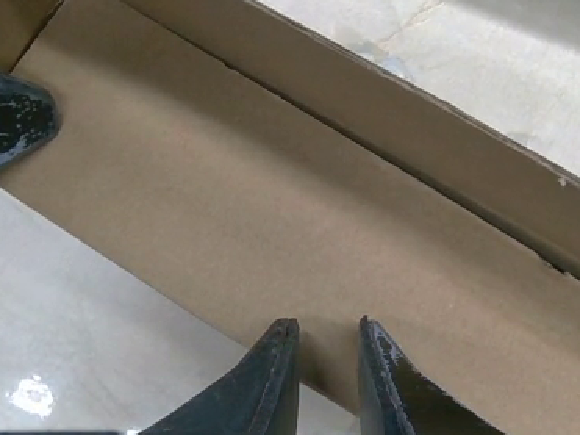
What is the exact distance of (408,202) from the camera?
157 mm

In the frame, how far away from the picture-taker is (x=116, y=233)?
0.161m

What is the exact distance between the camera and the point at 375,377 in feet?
0.336

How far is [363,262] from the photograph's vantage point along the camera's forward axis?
0.154 m

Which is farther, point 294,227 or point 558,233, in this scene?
point 294,227

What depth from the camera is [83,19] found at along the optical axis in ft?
0.568

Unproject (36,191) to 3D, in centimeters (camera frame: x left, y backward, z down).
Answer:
(6.6, -16.5, -0.6)

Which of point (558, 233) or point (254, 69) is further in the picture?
point (254, 69)

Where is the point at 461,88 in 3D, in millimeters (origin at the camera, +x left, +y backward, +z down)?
(-99, -352, -74)

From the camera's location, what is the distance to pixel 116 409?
1.070 feet

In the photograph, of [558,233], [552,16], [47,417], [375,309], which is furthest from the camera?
[552,16]

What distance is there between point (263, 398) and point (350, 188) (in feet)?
0.251

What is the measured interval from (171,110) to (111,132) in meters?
0.017

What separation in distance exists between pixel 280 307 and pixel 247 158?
0.130 feet

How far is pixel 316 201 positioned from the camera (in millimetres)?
159

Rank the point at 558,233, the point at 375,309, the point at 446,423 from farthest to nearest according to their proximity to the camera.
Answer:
1. the point at 375,309
2. the point at 558,233
3. the point at 446,423

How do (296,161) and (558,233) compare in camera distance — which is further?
(296,161)

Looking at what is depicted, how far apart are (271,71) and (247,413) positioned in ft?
0.289

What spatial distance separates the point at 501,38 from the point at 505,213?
251 millimetres

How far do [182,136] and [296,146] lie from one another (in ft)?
0.098

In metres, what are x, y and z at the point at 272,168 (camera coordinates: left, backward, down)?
(0.004, -0.161, -0.013)

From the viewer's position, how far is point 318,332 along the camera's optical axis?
5.96 inches

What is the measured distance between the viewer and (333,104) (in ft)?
0.468
